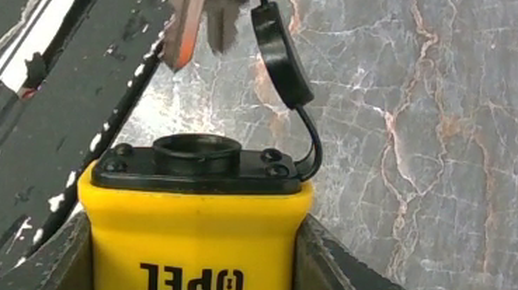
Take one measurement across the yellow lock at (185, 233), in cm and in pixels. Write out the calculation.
Actual size: about 4.2 cm
Endpoints: (91, 233), (295, 233)
Size in the image = 295 - 91 = 204 px
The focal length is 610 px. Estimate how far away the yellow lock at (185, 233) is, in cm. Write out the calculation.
Distance from the camera = focal length * actual size / size in the image = 610 * 4.2 / 204 = 12.6 cm
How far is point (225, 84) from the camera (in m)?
0.291
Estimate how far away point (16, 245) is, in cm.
27.1
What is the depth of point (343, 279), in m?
0.100
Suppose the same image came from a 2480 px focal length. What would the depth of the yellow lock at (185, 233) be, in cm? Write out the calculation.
Distance from the camera = focal length * actual size / size in the image = 2480 * 4.2 / 204 = 51.1 cm
